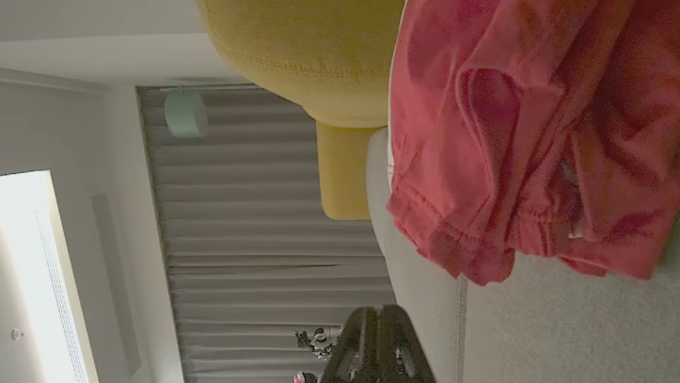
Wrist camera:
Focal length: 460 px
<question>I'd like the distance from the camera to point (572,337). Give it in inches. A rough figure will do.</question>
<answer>Somewhere near 8 in.</answer>
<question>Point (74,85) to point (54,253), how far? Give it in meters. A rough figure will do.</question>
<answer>Around 1.15 m.</answer>
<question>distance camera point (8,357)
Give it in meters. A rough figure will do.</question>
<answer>That's 2.60 m.</answer>
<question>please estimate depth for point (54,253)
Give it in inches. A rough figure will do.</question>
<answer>Somewhere near 120 in.</answer>
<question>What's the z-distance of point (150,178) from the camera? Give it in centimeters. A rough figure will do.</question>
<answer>Roughly 389 cm from the viewpoint.</answer>
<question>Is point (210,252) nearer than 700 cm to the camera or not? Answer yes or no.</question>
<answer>yes</answer>
